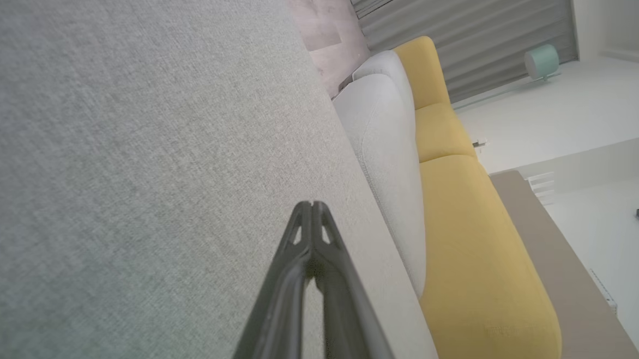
**Question:** depth of the spot at pixel (382, 15)
(Unit: inches) A rough figure will do. Answer in a sentence.
**Answer:** The z-distance from the camera to the spot at pixel (382, 15) is 124 in.

**Question:** Quick one: depth of the spot at pixel (589, 24), in inches? A rough figure will do. Answer in a sentence.
**Answer:** The camera is separated from the spot at pixel (589, 24) by 103 in.

**Question:** Say how far the spot at pixel (382, 15) is from the spot at pixel (487, 253). (Unit: inches) A rough figure will do. Answer in a sentence.
**Answer:** The vector from the spot at pixel (382, 15) to the spot at pixel (487, 253) has a length of 123 in.

